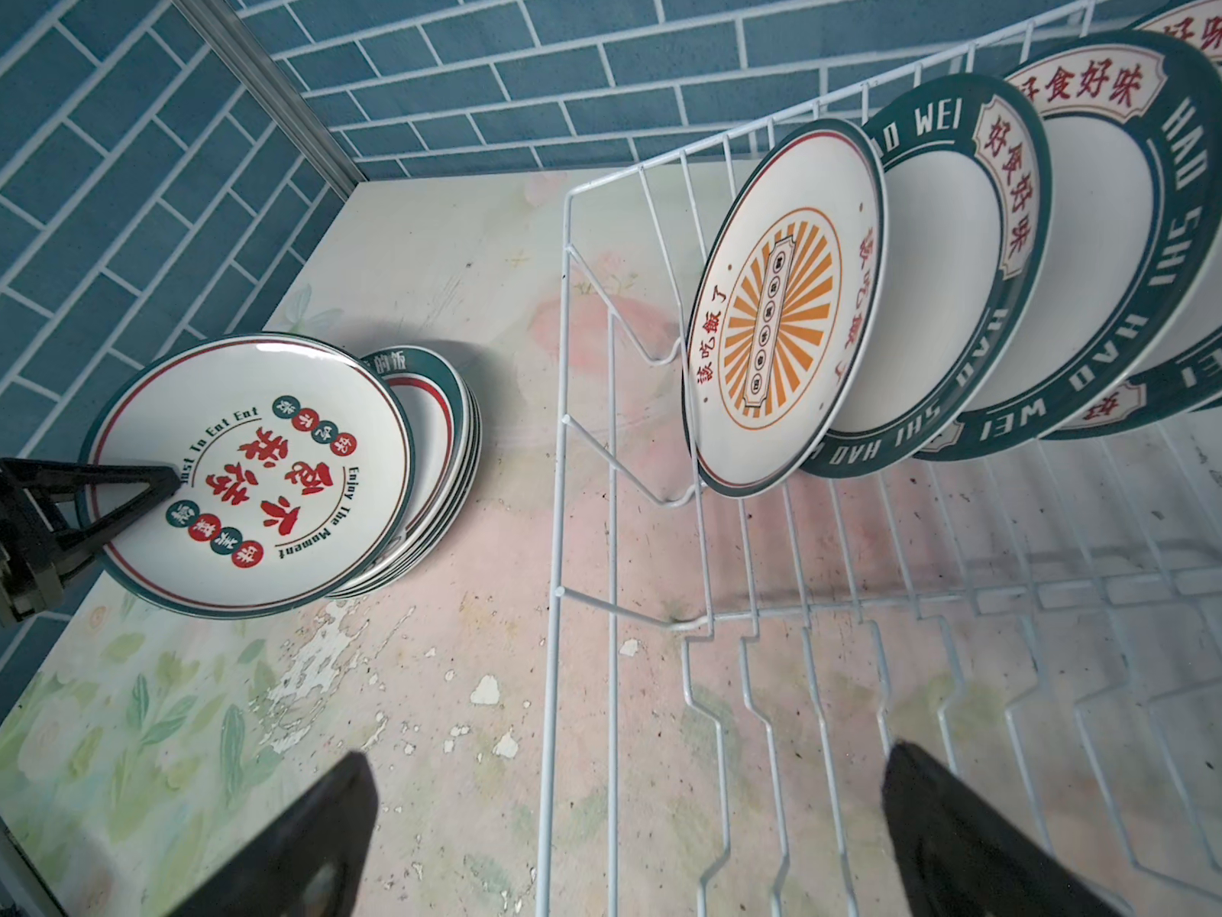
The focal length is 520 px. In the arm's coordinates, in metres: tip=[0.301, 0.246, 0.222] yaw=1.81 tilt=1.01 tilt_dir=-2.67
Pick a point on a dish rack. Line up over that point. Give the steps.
Dish rack: at (1061, 609)
Where the gripper would land: (754, 782)
Gap right in the picture ~ 0.157 m
Gap up in the picture ~ 0.069 m
Picture right, in the arm's axes = (cos(yaw), sin(yaw)) = (cos(1.81), sin(1.81)) = (-0.237, 0.972)
Picture up, in the arm's axes = (-sin(yaw), cos(yaw)) = (-0.972, -0.237)
Move = gap right * picture right + gap up * picture up = 0.157 * (-0.237, 0.972) + 0.069 * (-0.972, -0.237) = (-0.104, 0.136) m
Goal = tip + move = (0.301, 0.246) + (-0.104, 0.136) = (0.197, 0.382) m
Distance to move = sqrt((-0.104)**2 + 0.136**2) = 0.171 m
Lined up already (within 0.02 m)? 0.171 >= 0.02, so no
